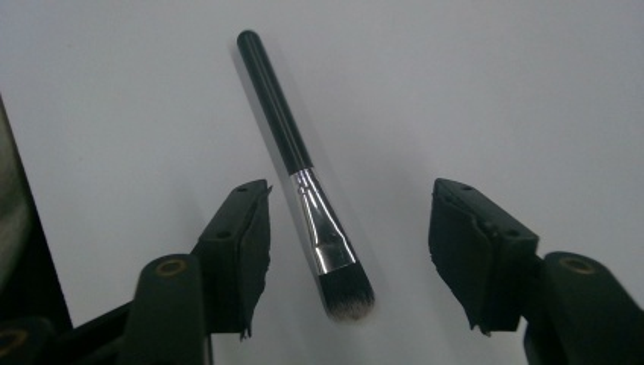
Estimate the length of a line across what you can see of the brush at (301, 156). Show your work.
Actual span ≈ 12.7 cm
Edge pixels: (267, 54), (355, 318)
Apparent span = sqrt((355 - 267)^2 + (318 - 54)^2) = 278 px
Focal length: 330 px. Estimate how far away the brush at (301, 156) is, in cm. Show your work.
Distance from the camera = focal length * actual span / apparent span = 330 * 12.7 / 278 = 15.1 cm
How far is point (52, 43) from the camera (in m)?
0.14
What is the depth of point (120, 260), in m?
0.13
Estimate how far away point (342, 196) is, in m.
0.16
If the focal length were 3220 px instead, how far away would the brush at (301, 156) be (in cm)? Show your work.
Distance from the camera = focal length * actual span / apparent span = 3220 * 12.7 / 278 = 147.1 cm
